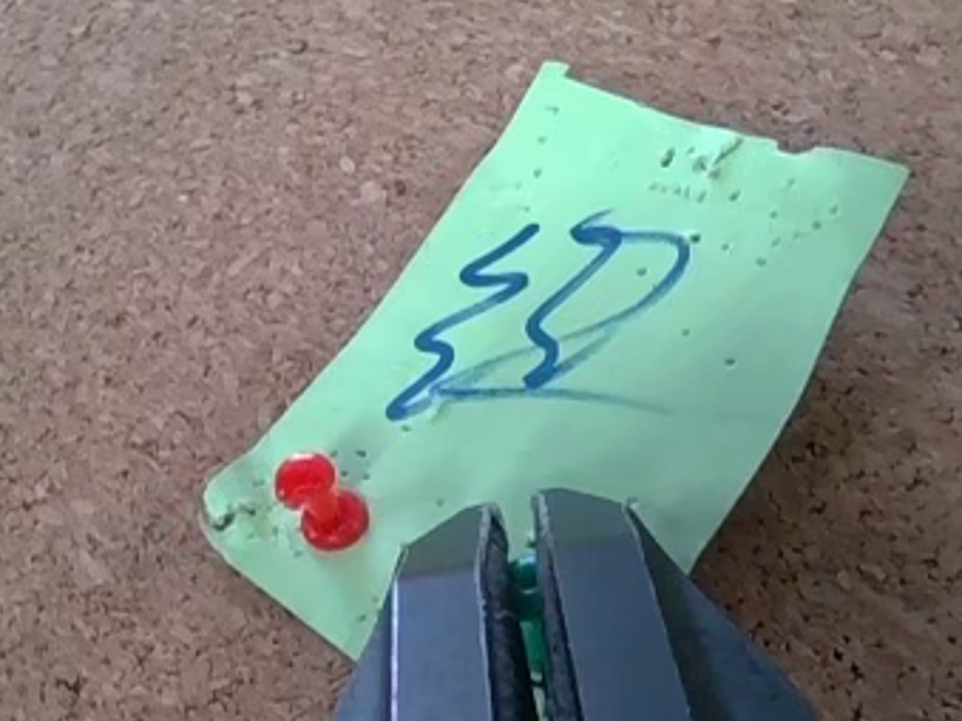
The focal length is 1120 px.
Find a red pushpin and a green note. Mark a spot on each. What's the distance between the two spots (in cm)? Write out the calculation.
Red pushpin: pixel (336, 518), depth ≈ 12.6 cm
Green note: pixel (608, 325), depth ≈ 12.1 cm
Gap across the image ≈ 3.6 cm
Depth gap = 12.6 - 12.1 = 0.5 cm
Distance = √(gap across the image² + depth gap²) = √(3.6² + 0.5²) = 3.6 cm
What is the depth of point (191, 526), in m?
0.135
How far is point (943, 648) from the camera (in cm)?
10.9
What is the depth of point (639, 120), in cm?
14.5
